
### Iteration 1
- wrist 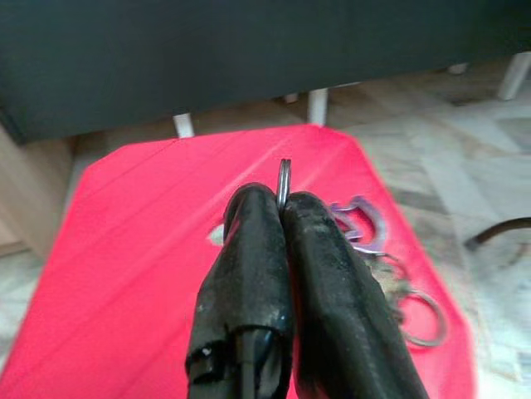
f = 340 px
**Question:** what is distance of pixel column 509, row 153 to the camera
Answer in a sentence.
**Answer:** The scene depth at pixel column 509, row 153 is 38.8 in.

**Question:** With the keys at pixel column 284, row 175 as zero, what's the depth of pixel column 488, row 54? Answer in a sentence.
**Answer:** Relative to the camera, pixel column 488, row 54 is deeper than the keys at pixel column 284, row 175 by 33.1 in.

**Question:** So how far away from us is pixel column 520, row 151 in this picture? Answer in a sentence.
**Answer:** From the lens, pixel column 520, row 151 is about 39.0 in away.


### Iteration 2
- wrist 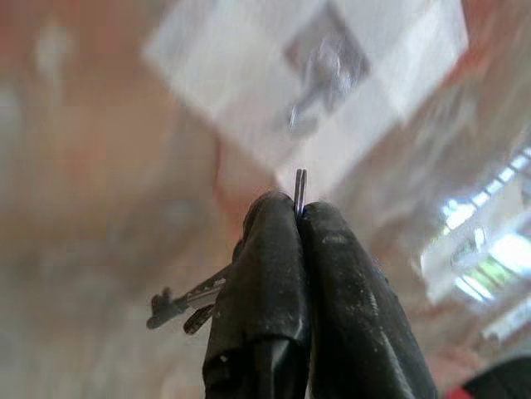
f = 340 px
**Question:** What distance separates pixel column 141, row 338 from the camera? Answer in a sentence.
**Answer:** In camera coordinates, pixel column 141, row 338 has a depth of 6.5 in.

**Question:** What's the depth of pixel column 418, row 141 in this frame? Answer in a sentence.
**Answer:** Pixel column 418, row 141 appears at a camera distance of 6.6 in.

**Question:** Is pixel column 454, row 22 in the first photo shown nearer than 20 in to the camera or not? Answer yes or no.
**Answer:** No

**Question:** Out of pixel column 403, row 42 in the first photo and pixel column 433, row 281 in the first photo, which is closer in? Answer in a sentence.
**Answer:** Of pixel column 403, row 42 in the first photo and pixel column 433, row 281 in the first photo, the shallower in depth is pixel column 433, row 281 in the first photo.

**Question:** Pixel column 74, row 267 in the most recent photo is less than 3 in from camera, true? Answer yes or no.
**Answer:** No

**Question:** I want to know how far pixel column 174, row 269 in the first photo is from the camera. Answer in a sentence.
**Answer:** Looking through the camera, pixel column 174, row 269 in the first photo is about 8.8 in away.

